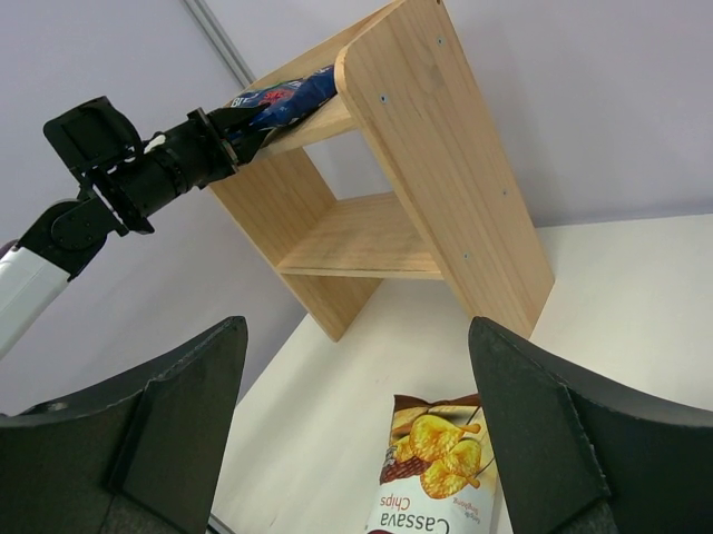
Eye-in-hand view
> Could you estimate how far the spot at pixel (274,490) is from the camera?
The estimated depth of the spot at pixel (274,490) from the camera is 69.4 centimetres.
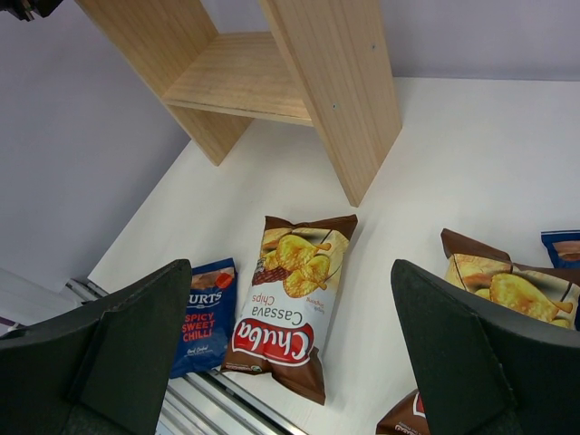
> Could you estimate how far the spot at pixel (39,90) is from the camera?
The estimated depth of the spot at pixel (39,90) from the camera is 70.3 centimetres.
